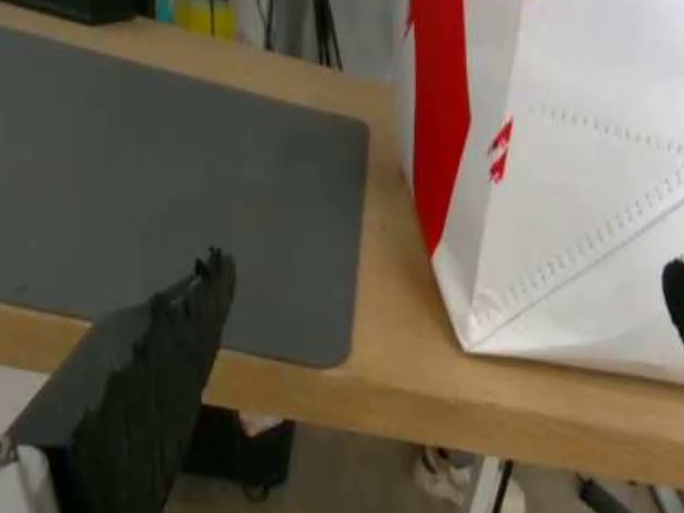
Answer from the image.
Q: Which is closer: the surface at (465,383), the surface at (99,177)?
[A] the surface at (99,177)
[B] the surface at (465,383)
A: B
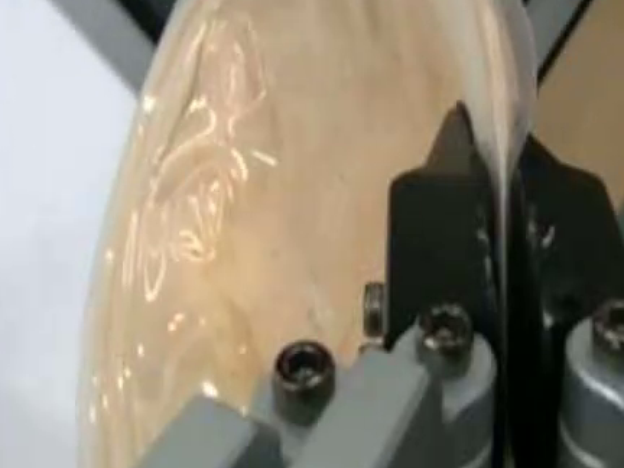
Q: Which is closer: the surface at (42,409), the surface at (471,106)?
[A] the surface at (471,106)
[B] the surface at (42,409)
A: A
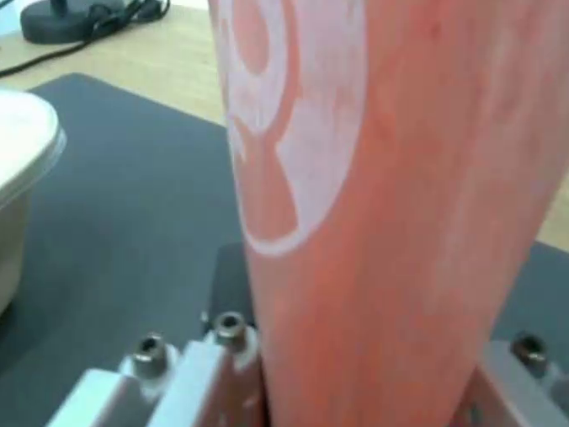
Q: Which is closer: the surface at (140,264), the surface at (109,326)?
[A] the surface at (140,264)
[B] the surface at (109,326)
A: B
